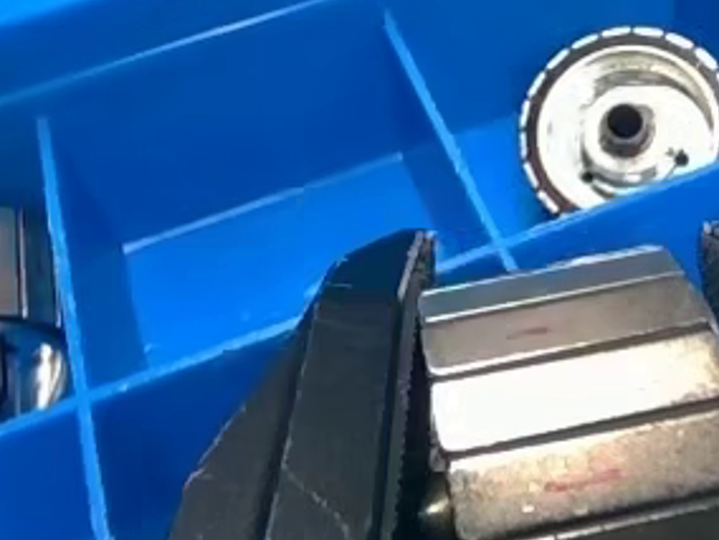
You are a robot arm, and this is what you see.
i need the depth for the metal roller at [601, 477]
Roughly is fine.
8 centimetres
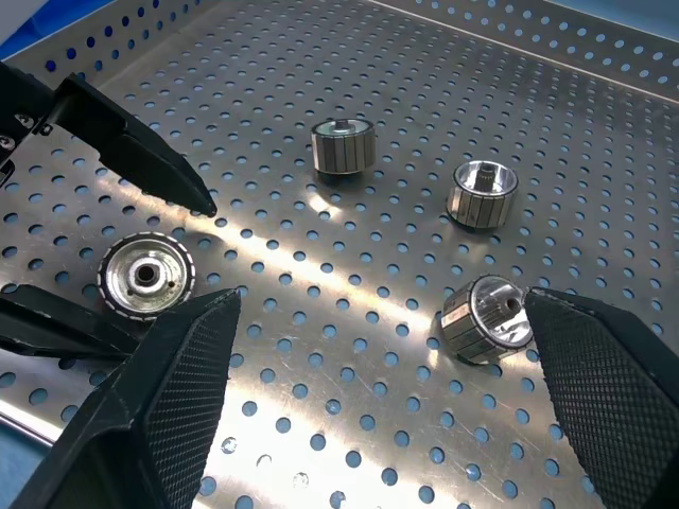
i need the depth for the tilted roller at [486, 316]
Roughly is fine.
18 centimetres
